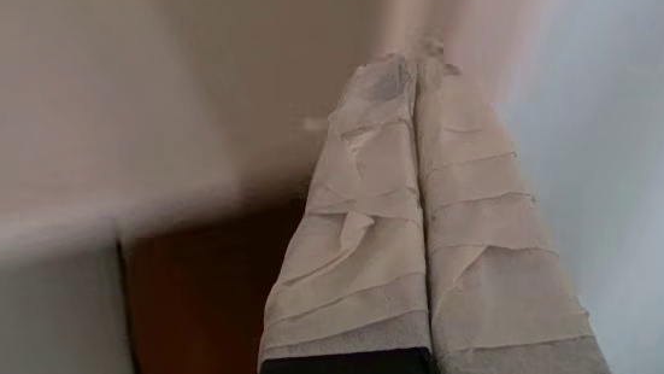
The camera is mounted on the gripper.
the point at (233,0) or the point at (450,233) in front ... the point at (450,233)
the point at (223,46) depth estimate ... 14 inches
closest between the point at (333,307) and the point at (1,231) ... the point at (333,307)
